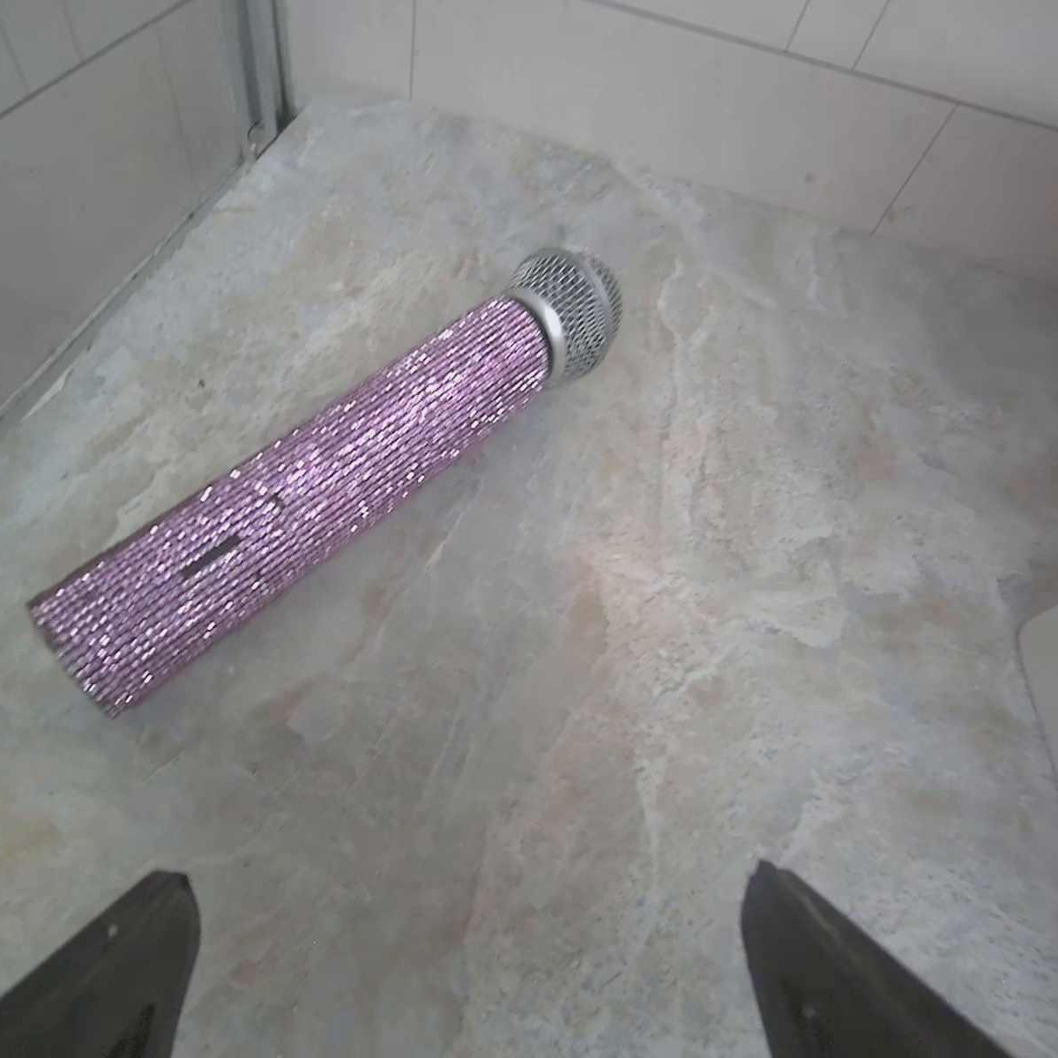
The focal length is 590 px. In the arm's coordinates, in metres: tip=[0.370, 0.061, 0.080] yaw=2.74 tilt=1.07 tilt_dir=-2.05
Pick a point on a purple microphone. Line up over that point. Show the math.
Purple microphone: pixel (187, 578)
Where the gripper would land: (434, 926)
Error right in the image ≈ -0.071 m
Error up in the image ≈ 0.073 m
Image right, in the arm's axes = (cos(yaw), sin(yaw)) = (cos(2.74), sin(2.74)) = (-0.920, 0.391)
Image up, in the arm's axes = (-sin(yaw), cos(yaw)) = (-0.391, -0.920)
Move = error right * image right + error up * image up = -0.071 * (-0.920, 0.391) + 0.073 * (-0.391, -0.920) = (0.037, -0.095) m
New position = tip + move = (0.370, 0.061) + (0.037, -0.095) = (0.407, -0.034) m
Length of the move = sqrt(0.037^2 + (-0.095)^2) = 0.102 m
Already lined up (within 0.02 m)? 0.102 >= 0.02, so no
